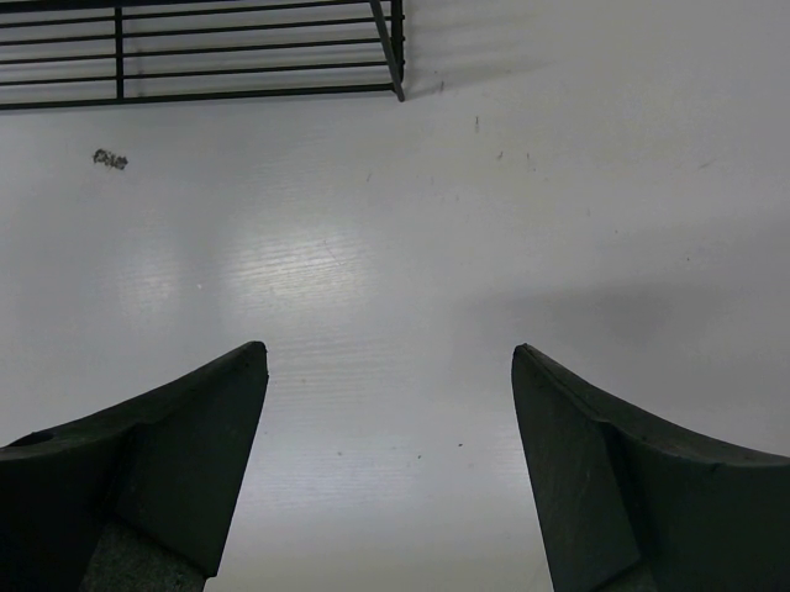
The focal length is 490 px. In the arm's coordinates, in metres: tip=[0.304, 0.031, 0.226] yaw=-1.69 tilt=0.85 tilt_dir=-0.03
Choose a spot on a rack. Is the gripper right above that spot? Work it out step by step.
Rack: pixel (69, 52)
Spot straight below the gripper: (431, 311)
Offset right in the image ≈ -0.281 m
Offset up in the image ≈ 0.199 m
Image right, in the arm's axes = (cos(yaw), sin(yaw)) = (cos(-1.69), sin(-1.69)) = (-0.119, -0.993)
Image up, in the arm's axes = (-sin(yaw), cos(yaw)) = (0.993, -0.119)
Move = offset right × image right + offset up × image up = -0.281 × (-0.119, -0.993) + 0.199 × (0.993, -0.119) = (0.231, 0.255) m
Goal = tip + move = (0.304, 0.031) + (0.231, 0.255) = (0.535, 0.286) m
Distance to move = √(0.231² + 0.255²) = 0.344 m
Lined up (within 0.02 m)? 0.344 ≥ 0.02, so no
